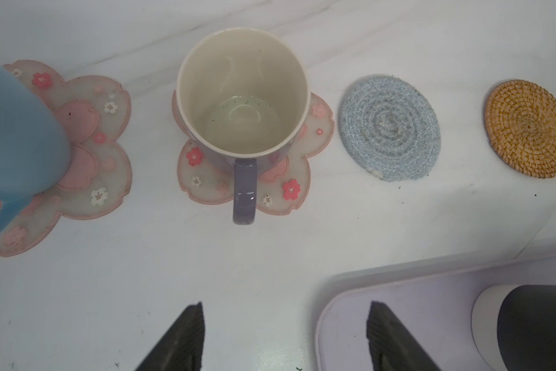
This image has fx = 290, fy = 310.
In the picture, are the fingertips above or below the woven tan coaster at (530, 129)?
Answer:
Below
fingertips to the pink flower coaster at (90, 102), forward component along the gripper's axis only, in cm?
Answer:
18.9 cm
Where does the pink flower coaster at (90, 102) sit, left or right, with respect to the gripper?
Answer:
Left
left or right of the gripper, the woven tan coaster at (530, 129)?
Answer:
Right
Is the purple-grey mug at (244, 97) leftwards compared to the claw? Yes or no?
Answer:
Yes
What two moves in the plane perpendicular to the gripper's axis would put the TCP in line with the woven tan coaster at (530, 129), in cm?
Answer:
26.6 cm to the right, 2.9 cm down
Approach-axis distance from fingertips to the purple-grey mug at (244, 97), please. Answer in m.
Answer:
0.204 m
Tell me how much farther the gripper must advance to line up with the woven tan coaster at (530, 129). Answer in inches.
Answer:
9.2 in
